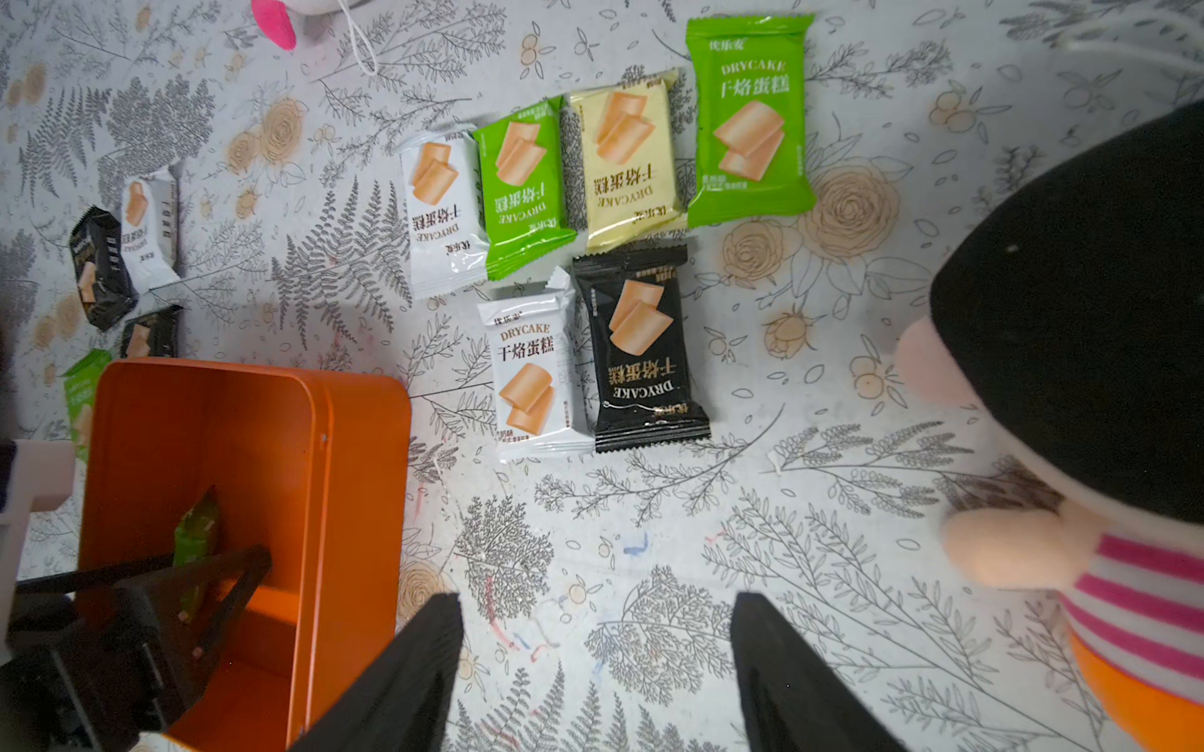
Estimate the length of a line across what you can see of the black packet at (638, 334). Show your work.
Physical span ≈ 8.5 cm
Edges: (628, 249), (653, 443)
Span in pixels = √((653 − 628)² + (443 − 249)²) = 196 px
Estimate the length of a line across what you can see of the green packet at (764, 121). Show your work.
Physical span ≈ 4.4 cm
Edges: (698, 122), (804, 121)
Span in pixels = √((804 − 698)² + (122 − 121)²) = 106 px
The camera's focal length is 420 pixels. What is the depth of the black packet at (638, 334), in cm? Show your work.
Distance from the camera = focal length × physical span / span in pixels = 420 × 8.5 / 196 = 18.2 cm
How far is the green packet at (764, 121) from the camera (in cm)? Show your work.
Distance from the camera = focal length × physical span / span in pixels = 420 × 4.4 / 106 = 17.4 cm
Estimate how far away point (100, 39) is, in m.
0.380
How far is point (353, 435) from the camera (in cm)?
21.7
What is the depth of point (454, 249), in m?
0.232
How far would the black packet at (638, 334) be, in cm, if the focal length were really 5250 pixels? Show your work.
Distance from the camera = focal length × physical span / span in pixels = 5250 × 8.5 / 196 = 227.7 cm
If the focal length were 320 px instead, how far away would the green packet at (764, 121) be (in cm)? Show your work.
Distance from the camera = focal length × physical span / span in pixels = 320 × 4.4 / 106 = 13.3 cm
